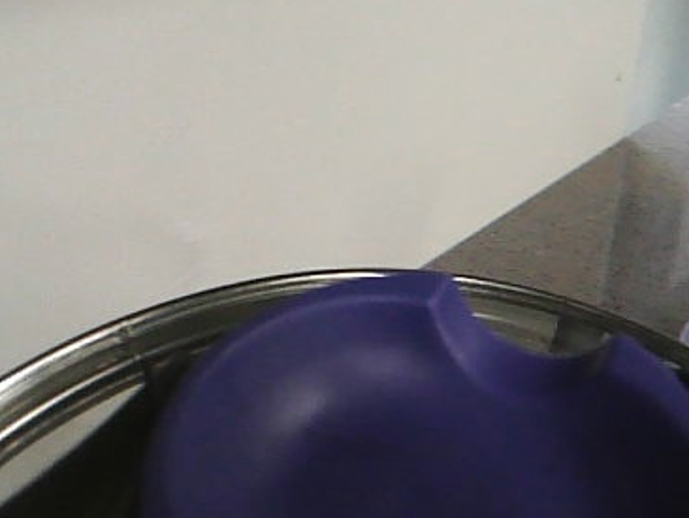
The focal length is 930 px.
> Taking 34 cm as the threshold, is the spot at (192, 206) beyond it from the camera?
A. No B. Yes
B
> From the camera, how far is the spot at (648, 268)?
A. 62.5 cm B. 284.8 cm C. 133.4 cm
A
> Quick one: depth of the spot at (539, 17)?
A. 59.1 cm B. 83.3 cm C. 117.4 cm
A
